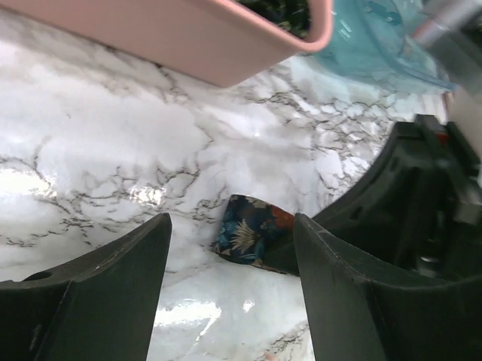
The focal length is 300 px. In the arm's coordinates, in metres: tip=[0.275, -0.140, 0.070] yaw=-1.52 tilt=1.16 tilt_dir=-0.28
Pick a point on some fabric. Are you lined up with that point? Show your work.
Fabric: pixel (253, 223)
Where the gripper would land if lowered vertically: (180, 224)
Error right in the image ≈ 0.033 m
Error up in the image ≈ 0.000 m
Image right, in the arm's axes = (cos(yaw), sin(yaw)) = (cos(-1.52), sin(-1.52)) = (0.051, -0.999)
Image up, in the arm's axes = (-sin(yaw), cos(yaw)) = (0.999, 0.051)
Move = error right × image right + error up × image up = 0.033 × (0.051, -0.999) + 0.000 × (0.999, 0.051) = (0.002, -0.033) m
Goal = tip + move = (0.275, -0.140) + (0.002, -0.033) = (0.277, -0.173) m
Length of the move = √(0.002² + (-0.033)²) = 0.033 m
Lined up (within 0.02 m)? 0.033 ≥ 0.02, so no
